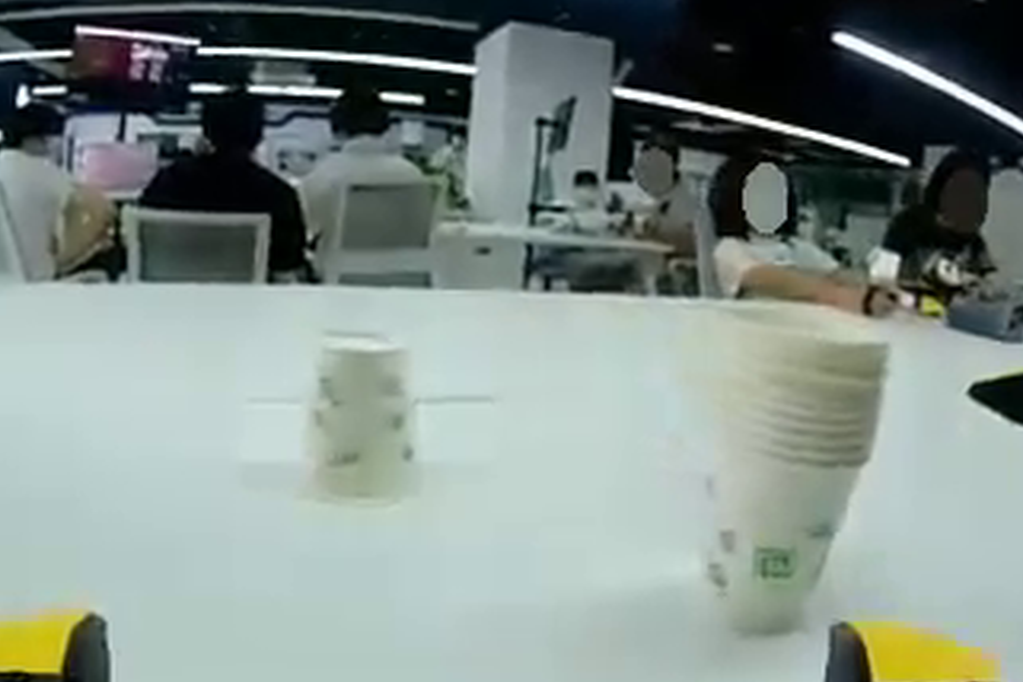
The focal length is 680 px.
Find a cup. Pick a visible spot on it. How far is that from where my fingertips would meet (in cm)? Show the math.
Where the fingertips would meet: at (470, 588), depth ~ 12.4 cm
Cup: at (358, 415), depth ~ 34.8 cm
Forward = object depth - fingertip depth = 34.8 - 12.4 = 22.4 cm
Right of the fingertips ~ -6.3 cm
Down from the fingertips ~ -0.4 cm
Total distance = sqrt(forward**2 + right**2 + down**2) = sqrt(22.4**2 + (-6.3)**2 + (-0.4)**2) = 23.3 cm
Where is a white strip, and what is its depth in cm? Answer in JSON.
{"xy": [862, 49], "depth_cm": 436.1}
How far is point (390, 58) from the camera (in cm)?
572.5
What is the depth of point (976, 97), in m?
4.424
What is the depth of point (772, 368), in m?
0.232
